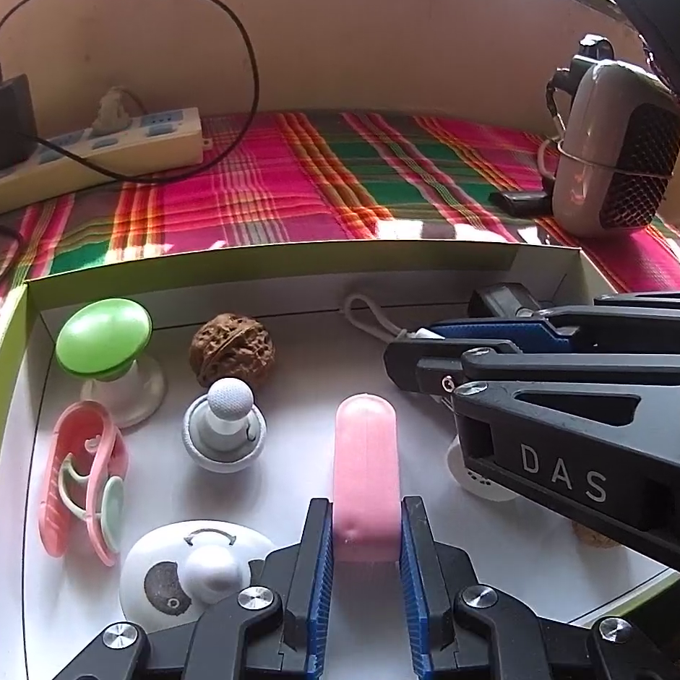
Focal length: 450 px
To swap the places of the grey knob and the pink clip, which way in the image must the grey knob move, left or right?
Left
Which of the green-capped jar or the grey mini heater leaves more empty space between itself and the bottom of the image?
The grey mini heater
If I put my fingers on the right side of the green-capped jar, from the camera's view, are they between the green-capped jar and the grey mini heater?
Yes
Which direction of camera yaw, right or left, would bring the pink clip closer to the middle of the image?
Left
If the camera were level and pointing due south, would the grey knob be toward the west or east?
East
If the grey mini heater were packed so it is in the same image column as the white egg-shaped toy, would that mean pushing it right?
No
